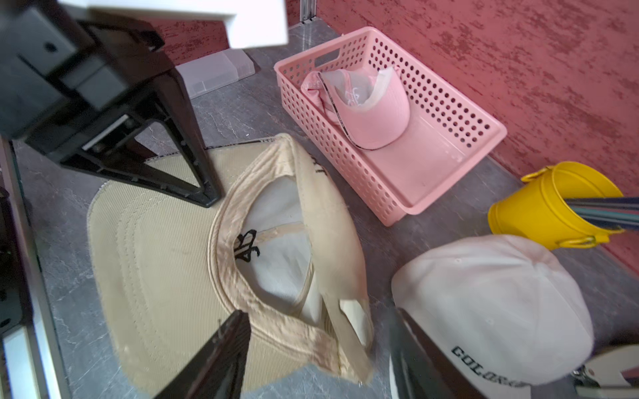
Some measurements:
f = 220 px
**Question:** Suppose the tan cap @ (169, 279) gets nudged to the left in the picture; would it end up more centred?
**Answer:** no

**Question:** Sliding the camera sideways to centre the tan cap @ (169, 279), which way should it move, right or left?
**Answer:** left

